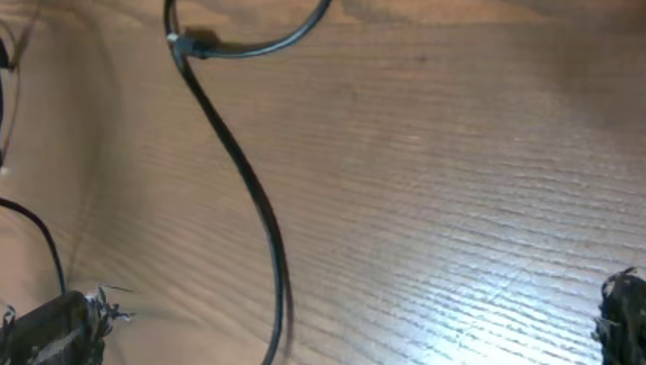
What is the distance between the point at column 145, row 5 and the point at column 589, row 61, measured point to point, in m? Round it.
0.28 metres
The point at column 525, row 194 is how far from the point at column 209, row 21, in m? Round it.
0.21 metres
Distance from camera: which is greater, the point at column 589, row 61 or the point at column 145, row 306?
The point at column 145, row 306
